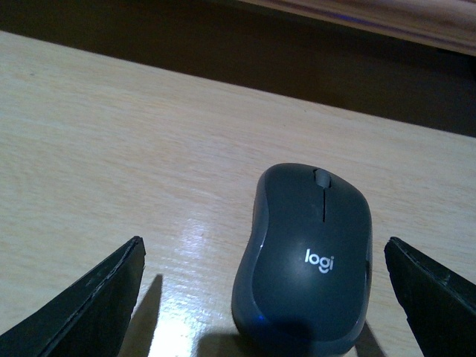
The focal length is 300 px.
1. At which pixel can you see the mouse, and how far away, in centimetres?
(306, 261), 10.7 centimeters
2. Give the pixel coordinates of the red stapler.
This photo doesn't show any red stapler.
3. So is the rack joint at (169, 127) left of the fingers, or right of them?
The camera can't see the rack joint from here.
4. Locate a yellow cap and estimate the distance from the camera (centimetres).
I don't see any yellow cap in this image.
